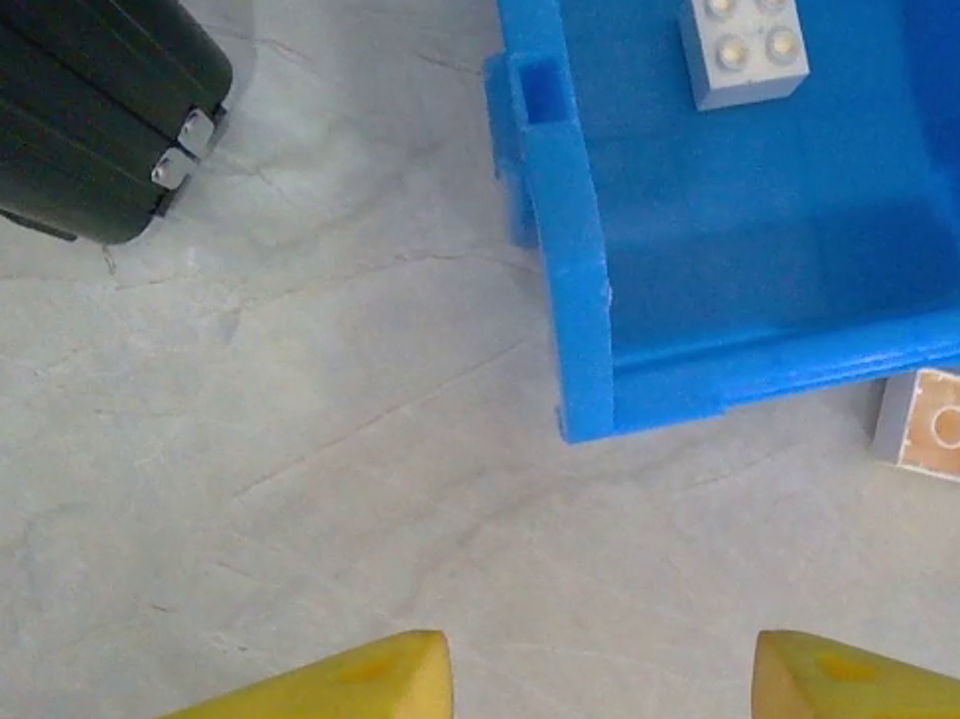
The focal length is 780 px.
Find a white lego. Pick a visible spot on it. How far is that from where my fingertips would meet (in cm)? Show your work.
Where the fingertips would meet: at (602, 673), depth ≈ 9.3 cm
White lego: at (740, 24), depth ≈ 23.2 cm
Forward = object depth - fingertip depth = 23.2 - 9.3 = 13.9 cm
Right of the fingertips ≈ 4.3 cm
Down from the fingertips ≈ -14.2 cm
Total distance = √(forward² + right² + down²) = √(13.9² + 4.3² + (-14.2)²) = 20.3 cm
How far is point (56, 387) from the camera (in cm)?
23.1
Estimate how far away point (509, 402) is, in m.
0.245
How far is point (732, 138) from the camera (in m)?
0.251
